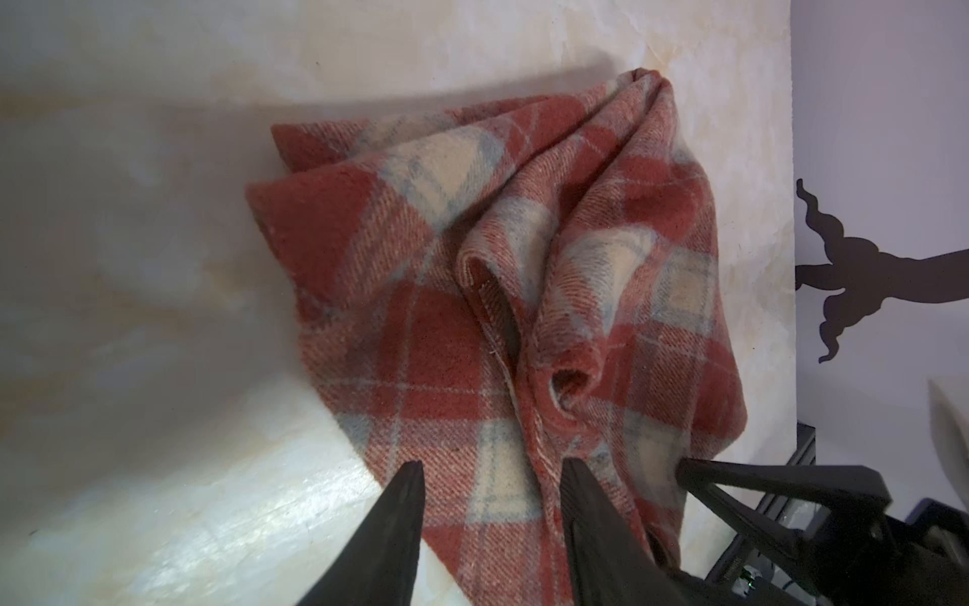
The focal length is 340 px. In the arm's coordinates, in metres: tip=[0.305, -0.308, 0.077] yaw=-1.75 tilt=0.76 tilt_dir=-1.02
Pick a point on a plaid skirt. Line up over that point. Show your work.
Plaid skirt: pixel (471, 293)
Going straight down, the gripper lands at: (415, 428)
Offset right in the image ≈ 0.020 m
Offset up in the image ≈ 0.050 m
Image right, in the arm's axes = (cos(yaw), sin(yaw)) = (cos(-1.75), sin(-1.75)) = (-0.178, -0.984)
Image up, in the arm's axes = (-sin(yaw), cos(yaw)) = (0.984, -0.178)
Move = offset right × image right + offset up × image up = 0.020 × (-0.178, -0.984) + 0.050 × (0.984, -0.178) = (0.046, -0.029) m
Goal = tip + move = (0.305, -0.308) + (0.046, -0.029) = (0.351, -0.337) m
Distance to move = √(0.046² + (-0.029)²) = 0.054 m
Lined up already (within 0.02 m)? 0.054 ≥ 0.02, so no
